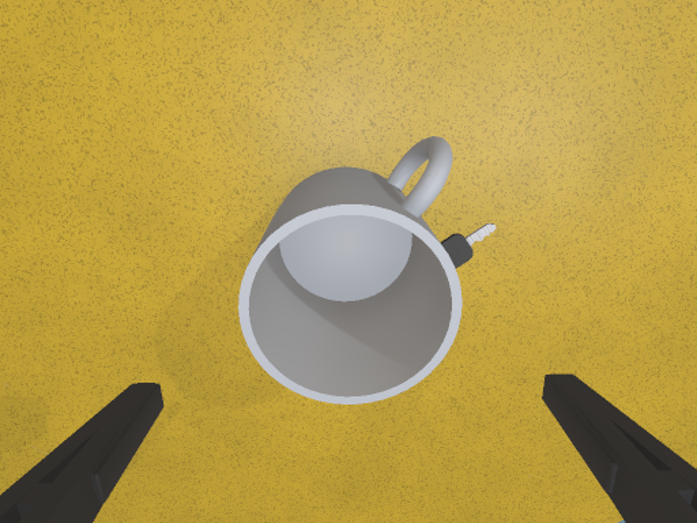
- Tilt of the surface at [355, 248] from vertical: 90 deg
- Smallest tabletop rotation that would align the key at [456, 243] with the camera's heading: 59 deg
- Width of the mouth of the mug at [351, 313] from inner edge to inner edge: 3.3 inches
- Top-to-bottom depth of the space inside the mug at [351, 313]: 3.7 inches
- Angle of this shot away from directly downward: 21 deg
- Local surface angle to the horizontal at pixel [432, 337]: 90 deg
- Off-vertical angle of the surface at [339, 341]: 1 deg
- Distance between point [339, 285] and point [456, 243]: 3.0 inches
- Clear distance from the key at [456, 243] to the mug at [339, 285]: 0.5 inches
